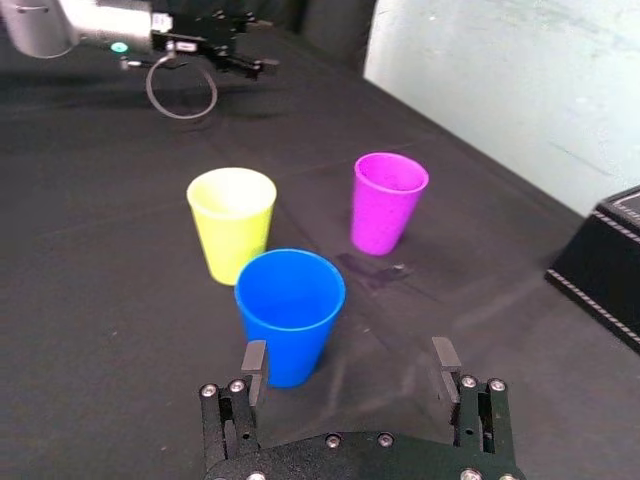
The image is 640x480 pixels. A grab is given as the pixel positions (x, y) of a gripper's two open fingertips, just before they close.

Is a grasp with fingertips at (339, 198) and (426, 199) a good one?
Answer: Yes

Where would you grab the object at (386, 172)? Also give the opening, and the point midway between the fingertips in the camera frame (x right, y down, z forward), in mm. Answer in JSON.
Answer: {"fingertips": [[339, 186], [429, 210]], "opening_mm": 86, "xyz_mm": [56, -44, 366]}

